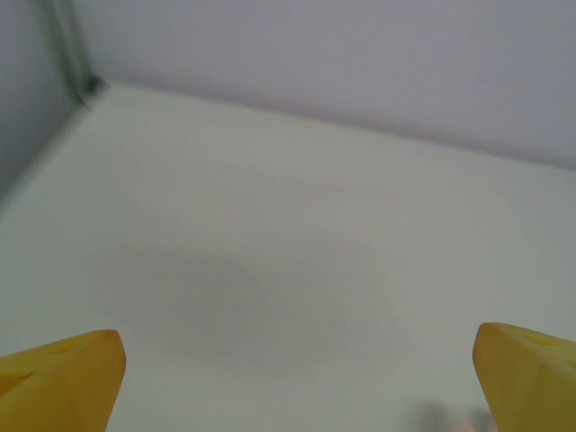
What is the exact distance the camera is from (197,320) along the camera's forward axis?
27.6 cm

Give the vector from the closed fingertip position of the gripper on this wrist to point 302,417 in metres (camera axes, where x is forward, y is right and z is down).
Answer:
(0.152, 0.010, 0.106)

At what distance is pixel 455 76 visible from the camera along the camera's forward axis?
46.1 cm

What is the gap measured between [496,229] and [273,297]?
0.284m

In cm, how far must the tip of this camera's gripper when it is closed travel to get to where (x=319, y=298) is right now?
22.0

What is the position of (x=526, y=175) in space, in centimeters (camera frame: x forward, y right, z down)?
(49.5, 34.3, -5.8)

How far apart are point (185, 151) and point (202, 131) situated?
42mm

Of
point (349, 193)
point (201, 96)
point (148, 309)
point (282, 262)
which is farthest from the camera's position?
point (201, 96)

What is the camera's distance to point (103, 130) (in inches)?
15.59

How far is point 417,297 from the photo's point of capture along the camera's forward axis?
0.328m

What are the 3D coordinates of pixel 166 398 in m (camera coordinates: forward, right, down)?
(0.238, -0.080, 0.124)

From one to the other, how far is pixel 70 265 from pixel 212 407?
16.2cm

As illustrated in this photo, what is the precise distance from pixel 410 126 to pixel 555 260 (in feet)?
0.825

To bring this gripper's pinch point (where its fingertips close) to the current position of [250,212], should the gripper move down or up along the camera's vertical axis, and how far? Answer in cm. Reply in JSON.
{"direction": "up", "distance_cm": 3.8}

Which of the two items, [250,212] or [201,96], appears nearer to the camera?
[250,212]

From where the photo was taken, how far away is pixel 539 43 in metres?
0.426

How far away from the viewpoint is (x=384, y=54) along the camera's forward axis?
0.442m

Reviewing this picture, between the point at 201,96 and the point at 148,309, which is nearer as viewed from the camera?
the point at 148,309

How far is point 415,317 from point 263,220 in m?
0.167

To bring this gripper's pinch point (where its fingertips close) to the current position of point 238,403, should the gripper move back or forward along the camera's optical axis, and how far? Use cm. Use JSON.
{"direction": "forward", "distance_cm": 15.1}

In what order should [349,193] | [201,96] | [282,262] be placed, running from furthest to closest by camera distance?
1. [201,96]
2. [349,193]
3. [282,262]

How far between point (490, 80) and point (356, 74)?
0.176 metres

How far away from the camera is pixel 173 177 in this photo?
0.369 m

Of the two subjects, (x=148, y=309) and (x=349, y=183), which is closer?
(x=148, y=309)

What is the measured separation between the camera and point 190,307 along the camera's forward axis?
282 mm

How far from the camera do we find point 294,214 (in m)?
0.367

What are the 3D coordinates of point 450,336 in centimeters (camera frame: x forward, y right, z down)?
(30.7, 14.5, 10.5)
